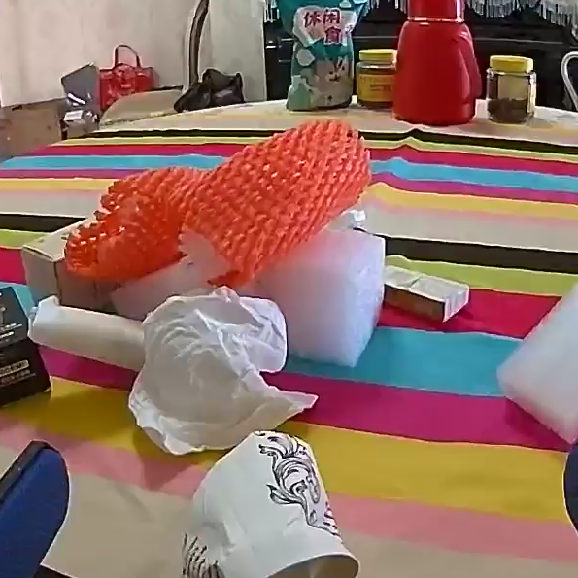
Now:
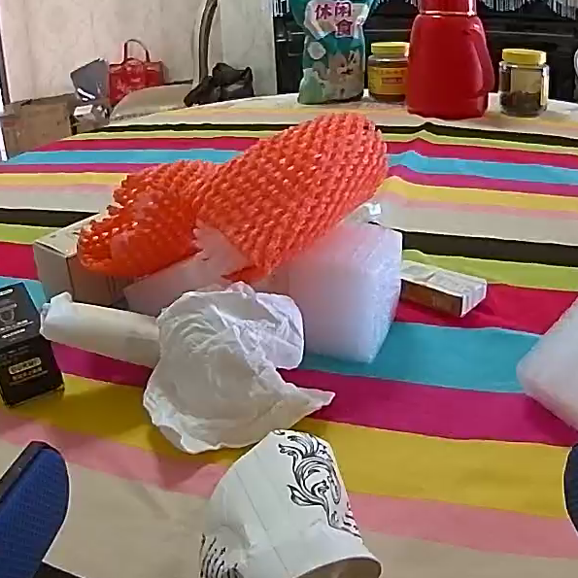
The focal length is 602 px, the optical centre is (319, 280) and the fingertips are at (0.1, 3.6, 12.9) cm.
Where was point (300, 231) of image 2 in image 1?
[283, 237]
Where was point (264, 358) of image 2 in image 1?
[247, 362]
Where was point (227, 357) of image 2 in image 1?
[211, 361]
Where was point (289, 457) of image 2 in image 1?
[268, 457]
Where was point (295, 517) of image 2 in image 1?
[274, 516]
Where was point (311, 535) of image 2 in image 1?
[289, 534]
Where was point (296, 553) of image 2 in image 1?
[275, 551]
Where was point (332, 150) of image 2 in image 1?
[316, 157]
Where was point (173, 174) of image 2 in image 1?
[159, 180]
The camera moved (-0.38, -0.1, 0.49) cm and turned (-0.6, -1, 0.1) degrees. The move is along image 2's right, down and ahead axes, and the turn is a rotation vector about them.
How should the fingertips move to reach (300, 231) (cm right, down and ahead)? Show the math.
In image 1: (283, 237)
Lens distortion: small
Without the rotation = (283, 237) rotated by (0.6, 1, -0.1) degrees = (293, 231)
Disparity in x = 293 - 300 = -7 px, too small to triangulate
Estimated depth: about 32.4 cm
Right of the camera = (x - centre x) * depth / focal length = (300 - 319) * 32.4 / 602 = -1.0 cm
Down from the camera = (y - centre y) * depth / focal length = (231 - 280) * 32.4 / 602 = -2.6 cm
Offset = (right, down, depth) - fingertips = (-1.0, -2.6, 32.4) - (0.1, 3.6, 12.9) = (-1.1, -6.2, 19.5) cm
Would closing now pinch that exact spot? no
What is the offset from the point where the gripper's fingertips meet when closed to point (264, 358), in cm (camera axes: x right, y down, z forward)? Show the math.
In image 1: (247, 362)
Lens distortion: small
Without the rotation = (247, 362) rotated by (0.6, 1, -0.1) degrees = (258, 356)
Disparity in x = 258 - 264 = -6 px, too small to triangulate
Estimated depth: about 29.8 cm
Right of the camera = (x - centre x) * depth / focal length = (264 - 319) * 29.8 / 602 = -2.7 cm
Down from the camera = (y - centre y) * depth / focal length = (358 - 280) * 29.8 / 602 = 3.9 cm
Offset = (right, down, depth) - fingertips = (-2.7, 3.9, 29.8) - (0.1, 3.6, 12.9) = (-2.8, 0.3, 16.9) cm
Would closing now pinch that exact spot? no
